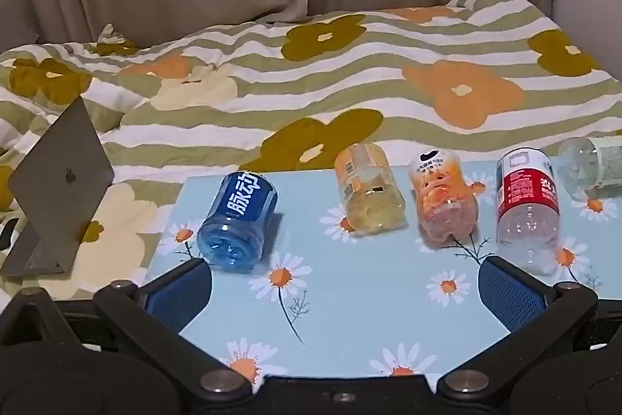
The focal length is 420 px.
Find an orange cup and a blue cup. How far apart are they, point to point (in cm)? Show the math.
Orange cup: pixel (444, 199), depth: about 38.1 cm
Blue cup: pixel (239, 221), depth: about 37.9 cm
Offset in the image plane: about 19.2 cm
Depth offset = 38.1 - 37.9 = 0.2 cm
Distance = sqrt(offset in the image plane^2 + depth offset^2) = sqrt(19.2^2 + 0.2^2) = 19.2 cm
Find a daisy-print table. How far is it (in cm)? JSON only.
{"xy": [376, 299], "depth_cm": 36.9}
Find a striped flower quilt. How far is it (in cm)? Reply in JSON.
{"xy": [331, 71], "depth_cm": 105.7}
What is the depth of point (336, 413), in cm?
5.5
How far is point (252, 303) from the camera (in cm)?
37.4
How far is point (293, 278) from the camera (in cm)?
39.3
